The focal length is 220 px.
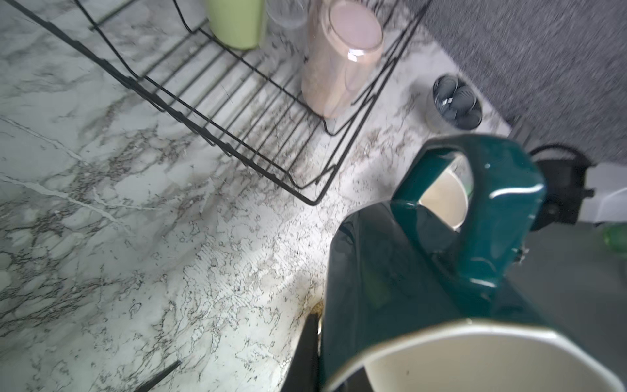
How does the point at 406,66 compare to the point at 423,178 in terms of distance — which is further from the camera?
the point at 406,66

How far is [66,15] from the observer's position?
309mm

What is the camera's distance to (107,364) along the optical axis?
23.6cm

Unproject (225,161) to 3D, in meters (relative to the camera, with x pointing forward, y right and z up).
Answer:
(0.323, -0.143, 0.055)

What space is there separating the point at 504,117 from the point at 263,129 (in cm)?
63.2

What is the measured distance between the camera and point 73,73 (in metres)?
0.294

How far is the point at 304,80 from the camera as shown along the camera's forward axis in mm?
334

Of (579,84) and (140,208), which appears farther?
(579,84)

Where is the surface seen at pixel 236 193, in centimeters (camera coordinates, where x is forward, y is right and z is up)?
(31.7, -12.5, 1.1)

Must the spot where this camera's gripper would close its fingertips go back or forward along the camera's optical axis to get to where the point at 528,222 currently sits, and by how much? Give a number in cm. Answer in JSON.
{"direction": "back", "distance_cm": 3.8}

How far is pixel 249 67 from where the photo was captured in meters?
0.362

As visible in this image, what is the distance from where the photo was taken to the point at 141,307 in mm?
256

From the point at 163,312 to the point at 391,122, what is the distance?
17.87 inches

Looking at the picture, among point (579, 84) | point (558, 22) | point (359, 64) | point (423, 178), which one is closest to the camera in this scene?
point (423, 178)

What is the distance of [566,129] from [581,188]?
0.351 meters

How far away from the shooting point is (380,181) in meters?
0.391

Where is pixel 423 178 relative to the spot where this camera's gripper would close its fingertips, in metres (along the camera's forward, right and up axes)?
(0.004, 0.046, 0.060)

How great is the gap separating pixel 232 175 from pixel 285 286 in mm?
167

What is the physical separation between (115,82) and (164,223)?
0.664ft

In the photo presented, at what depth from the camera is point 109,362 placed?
237 mm

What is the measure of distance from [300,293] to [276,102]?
0.287 metres

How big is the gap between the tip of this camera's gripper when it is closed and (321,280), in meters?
0.234

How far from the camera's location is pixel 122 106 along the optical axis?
30.1 cm

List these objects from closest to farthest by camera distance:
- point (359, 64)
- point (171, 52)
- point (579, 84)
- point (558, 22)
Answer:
point (359, 64) → point (171, 52) → point (558, 22) → point (579, 84)

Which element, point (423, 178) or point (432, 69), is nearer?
point (423, 178)

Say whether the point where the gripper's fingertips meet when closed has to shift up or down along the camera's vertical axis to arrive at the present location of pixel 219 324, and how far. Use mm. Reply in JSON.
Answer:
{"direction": "down", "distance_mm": 93}

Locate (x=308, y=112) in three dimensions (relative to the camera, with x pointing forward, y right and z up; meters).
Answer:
(0.381, -0.025, 0.144)
